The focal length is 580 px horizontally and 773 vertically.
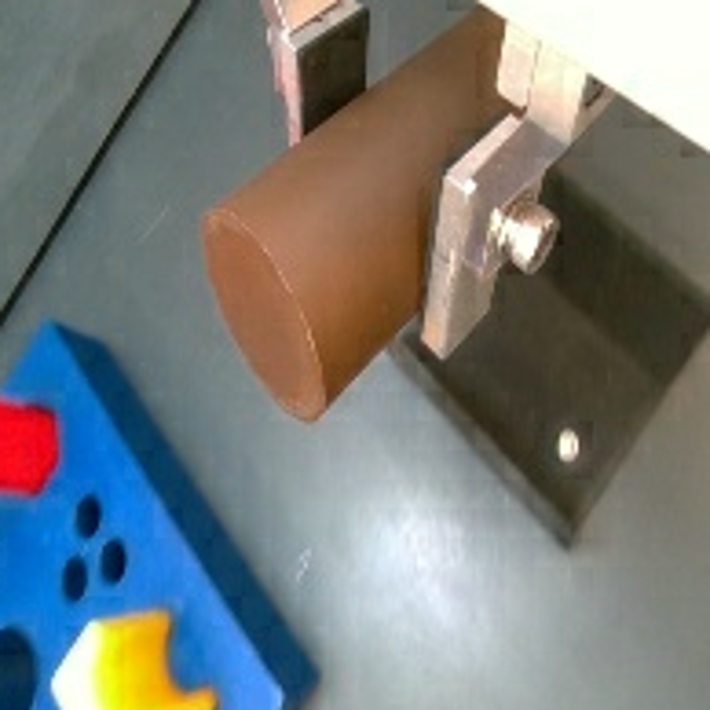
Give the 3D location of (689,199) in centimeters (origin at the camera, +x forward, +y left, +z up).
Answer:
(29.8, -17.4, 6.0)

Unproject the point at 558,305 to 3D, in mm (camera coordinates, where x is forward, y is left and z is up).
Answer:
(302, -107, 19)

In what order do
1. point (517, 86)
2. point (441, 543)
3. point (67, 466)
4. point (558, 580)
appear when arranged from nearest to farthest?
1. point (517, 86)
2. point (558, 580)
3. point (441, 543)
4. point (67, 466)

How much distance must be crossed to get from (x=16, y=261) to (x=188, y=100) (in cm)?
15.7

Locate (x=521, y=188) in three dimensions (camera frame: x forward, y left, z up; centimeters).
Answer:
(11.7, -3.4, 2.5)

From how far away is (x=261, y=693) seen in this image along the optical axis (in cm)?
27.1

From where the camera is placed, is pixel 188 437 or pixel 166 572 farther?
pixel 188 437

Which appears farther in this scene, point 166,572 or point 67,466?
point 67,466

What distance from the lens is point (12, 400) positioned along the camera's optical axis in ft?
1.151

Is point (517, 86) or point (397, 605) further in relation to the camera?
point (397, 605)

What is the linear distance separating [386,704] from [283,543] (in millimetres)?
87

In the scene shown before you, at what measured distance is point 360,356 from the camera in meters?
0.129

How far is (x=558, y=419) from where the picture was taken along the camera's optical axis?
0.292m

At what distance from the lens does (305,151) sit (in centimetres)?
13.3

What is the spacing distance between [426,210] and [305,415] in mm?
46

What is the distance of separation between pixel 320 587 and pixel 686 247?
23.7 cm

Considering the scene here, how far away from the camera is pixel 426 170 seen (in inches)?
5.32

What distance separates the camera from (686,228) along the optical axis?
296 mm

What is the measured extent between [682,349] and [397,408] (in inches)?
5.67

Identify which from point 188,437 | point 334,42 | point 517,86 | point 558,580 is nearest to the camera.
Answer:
point 517,86

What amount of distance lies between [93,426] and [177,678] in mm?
118

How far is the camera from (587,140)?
1.049 ft

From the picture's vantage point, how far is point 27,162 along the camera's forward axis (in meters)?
0.407
